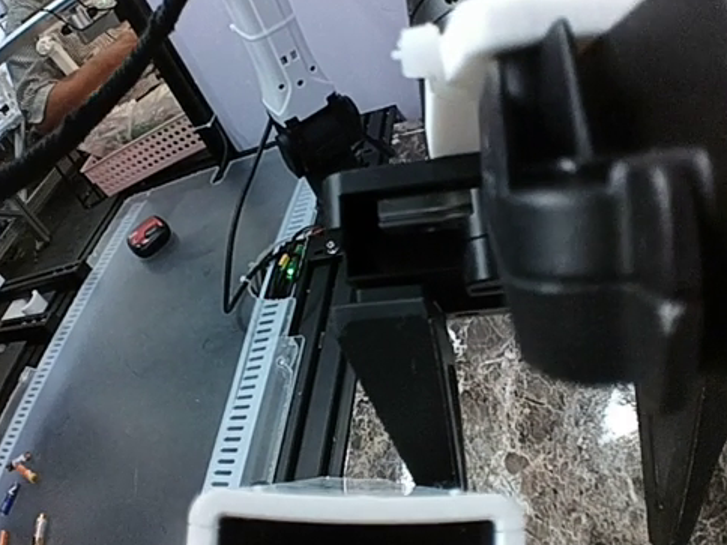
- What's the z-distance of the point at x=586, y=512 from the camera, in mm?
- 283 millimeters
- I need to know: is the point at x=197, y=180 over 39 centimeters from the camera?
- yes
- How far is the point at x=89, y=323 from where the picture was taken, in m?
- 0.652 meters
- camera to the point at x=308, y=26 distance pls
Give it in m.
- 0.658 meters
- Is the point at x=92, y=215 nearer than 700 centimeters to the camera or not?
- yes
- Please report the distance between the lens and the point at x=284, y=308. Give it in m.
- 0.521 meters
